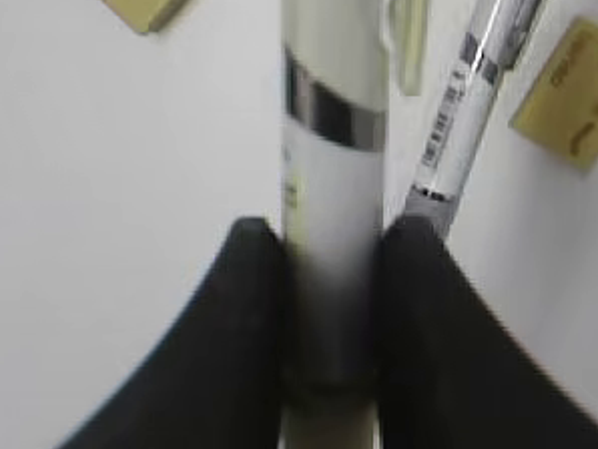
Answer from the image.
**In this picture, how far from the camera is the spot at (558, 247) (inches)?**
About 9.9 in.

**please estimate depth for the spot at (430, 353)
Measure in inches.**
About 3.5 in.

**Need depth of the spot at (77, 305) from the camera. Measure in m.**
About 0.285 m.

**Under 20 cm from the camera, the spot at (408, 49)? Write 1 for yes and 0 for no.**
0

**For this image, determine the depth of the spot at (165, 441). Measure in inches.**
About 3.1 in.

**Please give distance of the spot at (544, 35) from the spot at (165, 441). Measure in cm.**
About 18.6 cm.

